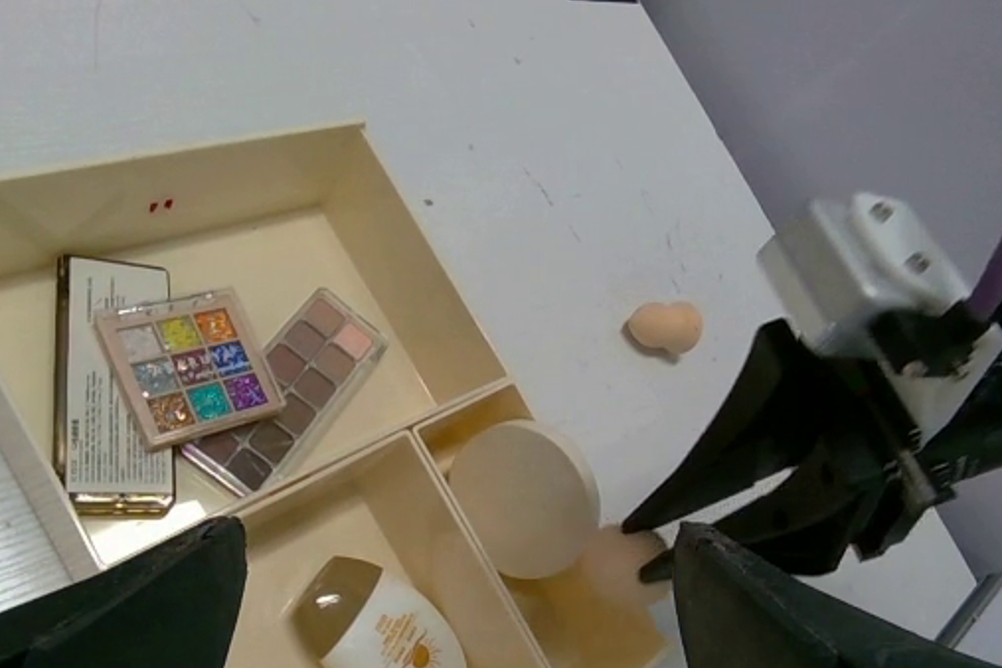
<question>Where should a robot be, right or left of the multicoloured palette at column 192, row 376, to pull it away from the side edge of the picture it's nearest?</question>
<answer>right</answer>
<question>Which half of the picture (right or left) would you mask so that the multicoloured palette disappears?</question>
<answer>left</answer>
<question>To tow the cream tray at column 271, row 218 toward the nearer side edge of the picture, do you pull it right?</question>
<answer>no</answer>
